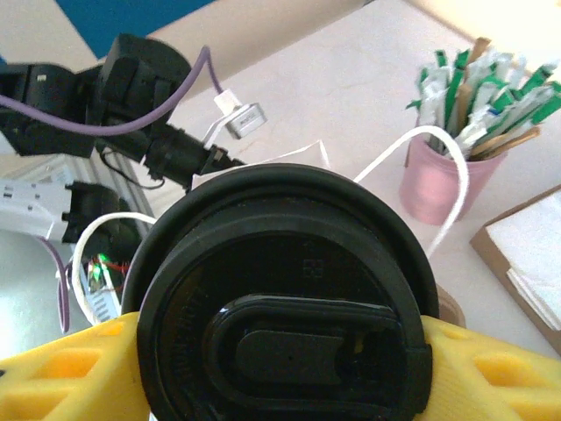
* **pixel column 55, row 286 vs pixel column 455, row 67 farther:** pixel column 55, row 286
* **pixel column 472, row 159 depth value (inches):** 15
* **nearer the camera, pixel column 442, row 141 or pixel column 270, row 393:** pixel column 270, row 393
